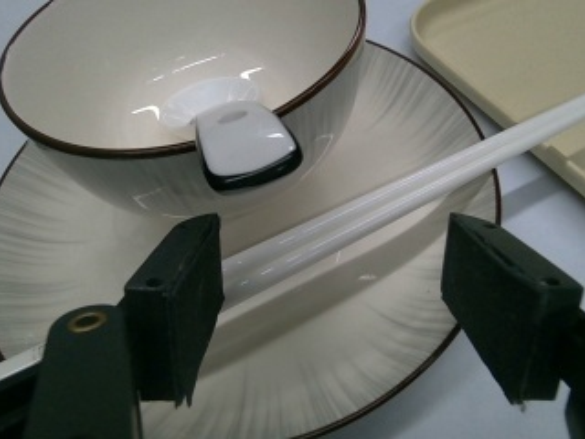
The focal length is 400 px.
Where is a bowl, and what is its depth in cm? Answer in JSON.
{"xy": [105, 59], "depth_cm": 15.0}
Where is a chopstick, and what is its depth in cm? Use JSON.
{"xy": [258, 267], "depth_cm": 9.3}
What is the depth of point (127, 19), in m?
0.15
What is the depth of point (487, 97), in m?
0.18
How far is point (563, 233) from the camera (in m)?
0.15
